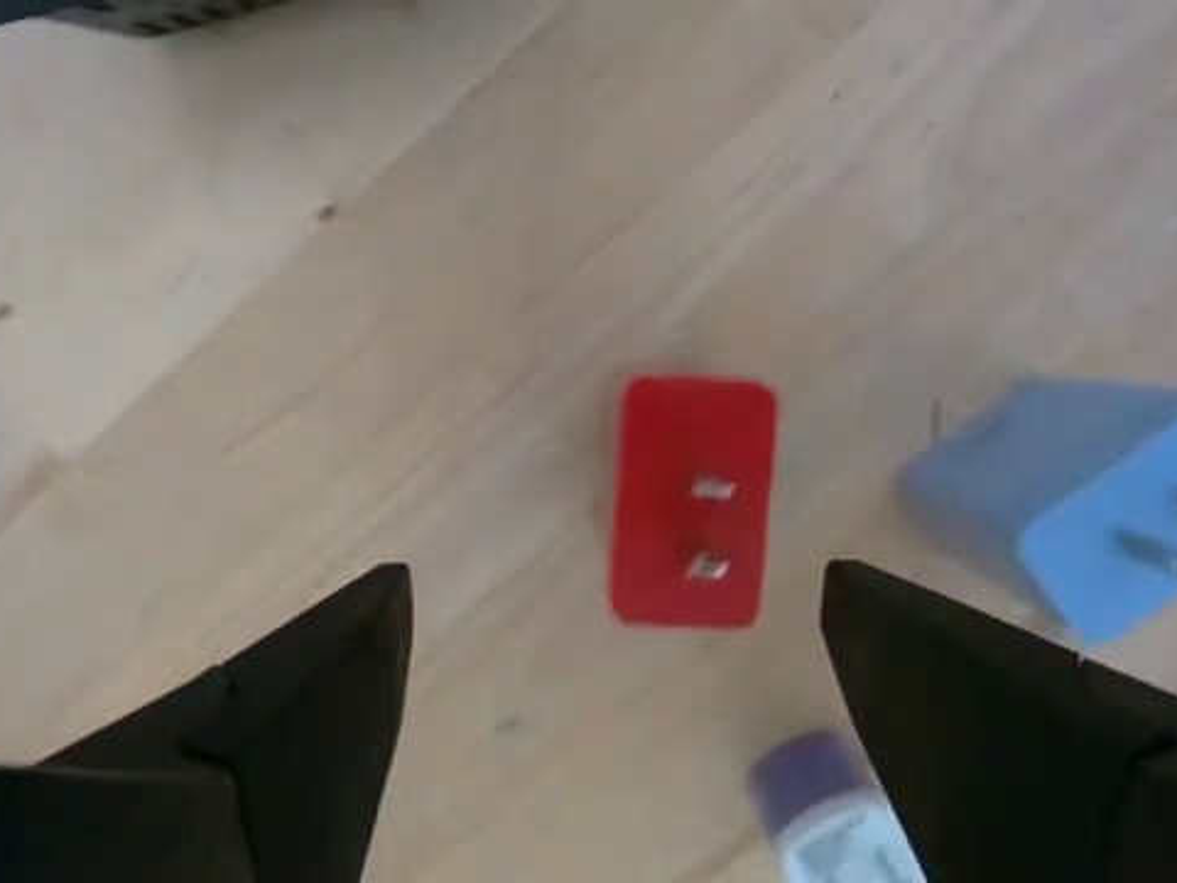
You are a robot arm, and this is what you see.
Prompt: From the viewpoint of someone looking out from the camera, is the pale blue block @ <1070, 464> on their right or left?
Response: right

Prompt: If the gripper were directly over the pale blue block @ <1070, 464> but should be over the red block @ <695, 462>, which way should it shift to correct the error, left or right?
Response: left

